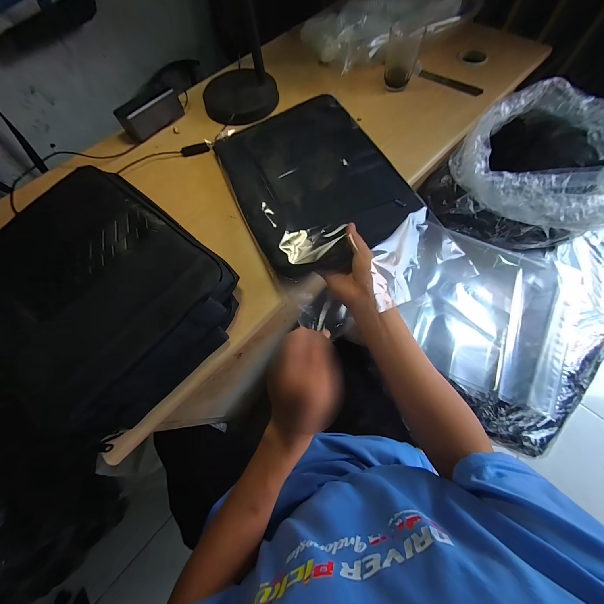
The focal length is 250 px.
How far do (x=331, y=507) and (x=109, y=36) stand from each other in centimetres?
137.9

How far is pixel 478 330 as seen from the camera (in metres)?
0.501

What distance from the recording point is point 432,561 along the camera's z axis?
180 mm

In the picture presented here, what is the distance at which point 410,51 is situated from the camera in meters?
0.518

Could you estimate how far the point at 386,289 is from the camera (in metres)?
0.339

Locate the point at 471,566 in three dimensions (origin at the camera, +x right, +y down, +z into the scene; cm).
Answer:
(11.2, 17.5, 16.8)

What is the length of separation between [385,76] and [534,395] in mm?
712

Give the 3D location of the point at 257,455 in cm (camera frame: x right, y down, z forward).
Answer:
(-5.5, 18.9, 31.2)

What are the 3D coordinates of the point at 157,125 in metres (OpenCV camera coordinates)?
(-0.315, -0.384, 0.552)

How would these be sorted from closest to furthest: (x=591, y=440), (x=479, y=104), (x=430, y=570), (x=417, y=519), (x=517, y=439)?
(x=430, y=570), (x=417, y=519), (x=517, y=439), (x=479, y=104), (x=591, y=440)

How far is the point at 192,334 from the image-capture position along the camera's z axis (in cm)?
33.6

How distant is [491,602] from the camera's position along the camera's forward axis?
145 millimetres

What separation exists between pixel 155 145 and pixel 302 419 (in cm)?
62.9

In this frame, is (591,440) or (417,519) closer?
(417,519)

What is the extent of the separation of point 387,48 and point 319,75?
6.23 inches

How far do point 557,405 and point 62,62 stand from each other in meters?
1.536

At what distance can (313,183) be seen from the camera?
441mm

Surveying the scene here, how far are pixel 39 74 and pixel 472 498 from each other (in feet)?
4.589

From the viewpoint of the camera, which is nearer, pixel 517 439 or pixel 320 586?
pixel 320 586

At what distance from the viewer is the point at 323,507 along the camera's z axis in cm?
28.2

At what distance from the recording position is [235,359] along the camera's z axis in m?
0.467

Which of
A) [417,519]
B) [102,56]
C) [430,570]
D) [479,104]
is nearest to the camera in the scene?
[430,570]
